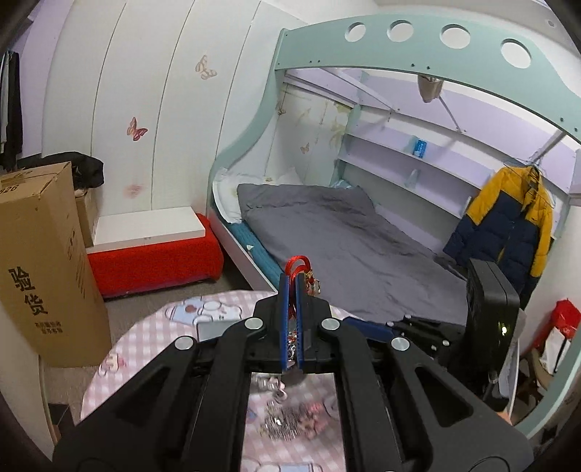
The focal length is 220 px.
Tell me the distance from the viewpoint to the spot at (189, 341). 6.5 cm, roughly.
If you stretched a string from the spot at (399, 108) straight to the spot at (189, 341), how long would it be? That's roughly 190.7 cm.
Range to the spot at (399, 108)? Its depth is about 145.6 cm.
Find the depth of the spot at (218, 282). Maybe 131.6 cm.
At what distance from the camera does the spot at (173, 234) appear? Depth: 103.4 cm.
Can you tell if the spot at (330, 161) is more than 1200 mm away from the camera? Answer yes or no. yes
